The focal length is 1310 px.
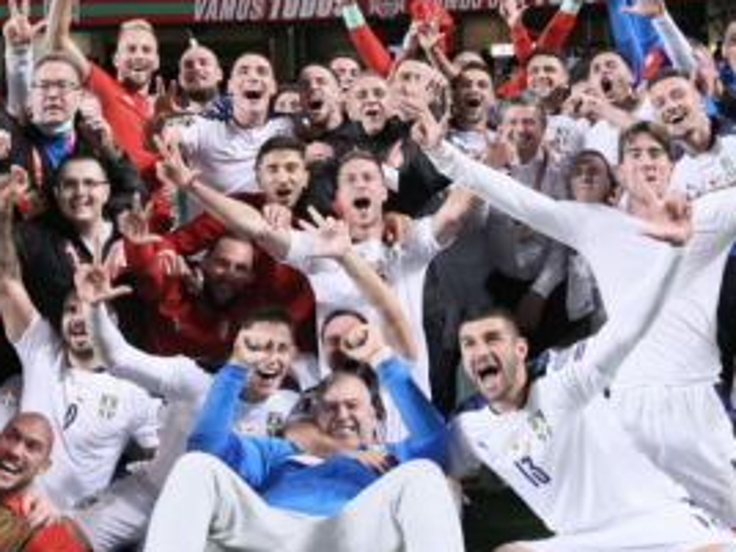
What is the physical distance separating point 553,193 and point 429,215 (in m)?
0.97

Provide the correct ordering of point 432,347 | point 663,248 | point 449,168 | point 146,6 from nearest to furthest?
point 663,248, point 449,168, point 432,347, point 146,6

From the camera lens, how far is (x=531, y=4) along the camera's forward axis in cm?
3005

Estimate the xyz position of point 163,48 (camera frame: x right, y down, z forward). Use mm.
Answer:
(-5395, -6014, 34114)

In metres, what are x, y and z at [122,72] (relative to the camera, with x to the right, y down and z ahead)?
(-1.36, -1.13, 7.17)

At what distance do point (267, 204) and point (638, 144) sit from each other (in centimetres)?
177

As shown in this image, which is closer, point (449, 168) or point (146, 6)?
point (449, 168)

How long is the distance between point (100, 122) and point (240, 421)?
5.73 ft

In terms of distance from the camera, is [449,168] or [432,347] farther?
[432,347]

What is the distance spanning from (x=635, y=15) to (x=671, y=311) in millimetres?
3483

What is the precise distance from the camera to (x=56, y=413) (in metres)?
5.52

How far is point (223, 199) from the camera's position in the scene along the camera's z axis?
19.2ft

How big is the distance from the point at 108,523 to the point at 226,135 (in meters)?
2.49

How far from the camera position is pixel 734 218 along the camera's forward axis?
5543 millimetres

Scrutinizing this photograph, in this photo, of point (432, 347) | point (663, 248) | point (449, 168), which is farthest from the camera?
point (432, 347)

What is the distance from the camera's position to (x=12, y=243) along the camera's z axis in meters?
5.49

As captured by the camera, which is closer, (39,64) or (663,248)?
(663,248)

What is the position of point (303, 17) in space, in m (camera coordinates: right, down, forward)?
(-1.53, -6.11, 30.81)

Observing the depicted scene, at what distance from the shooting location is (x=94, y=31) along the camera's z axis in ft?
107

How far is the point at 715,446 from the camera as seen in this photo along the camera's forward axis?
17.8 ft

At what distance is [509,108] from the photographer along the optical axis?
695 cm

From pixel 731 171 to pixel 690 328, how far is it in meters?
1.50

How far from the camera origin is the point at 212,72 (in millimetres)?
7943
